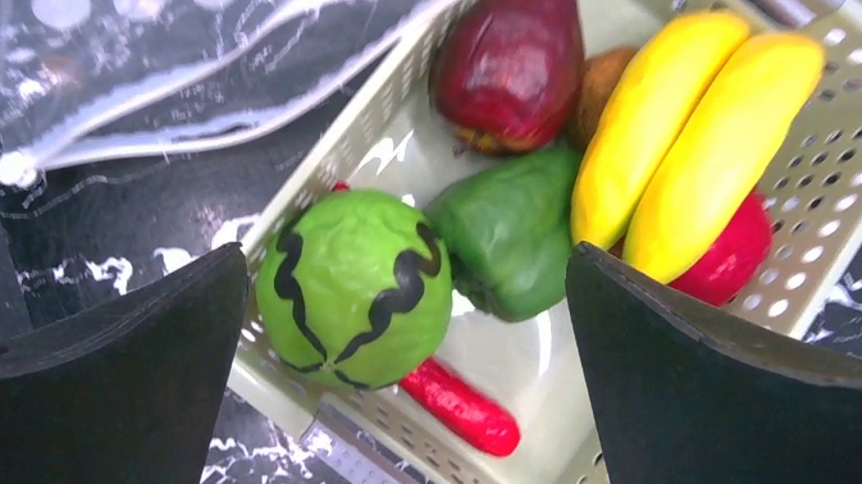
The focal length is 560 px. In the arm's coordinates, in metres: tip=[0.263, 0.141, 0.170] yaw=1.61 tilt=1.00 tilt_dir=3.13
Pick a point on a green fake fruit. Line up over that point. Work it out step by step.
Green fake fruit: pixel (354, 286)
Where the gripper would land: (377, 249)
Error right in the image ≈ -0.009 m
Error up in the image ≈ -0.013 m
Image right, in the arm's axes = (cos(yaw), sin(yaw)) = (cos(1.61), sin(1.61)) = (-0.039, 0.999)
Image up, in the arm's axes = (-sin(yaw), cos(yaw)) = (-0.999, -0.039)
Move = error right × image right + error up × image up = -0.009 × (-0.039, 0.999) + (-0.013) × (-0.999, -0.039) = (0.013, -0.008) m
New position = tip + move = (0.263, 0.141) + (0.013, -0.008) = (0.276, 0.133) m
Length of the move = √(0.013² + (-0.008)²) = 0.015 m
Lined up to begin with (within 0.02 m)? 0.015 < 0.02, so yes
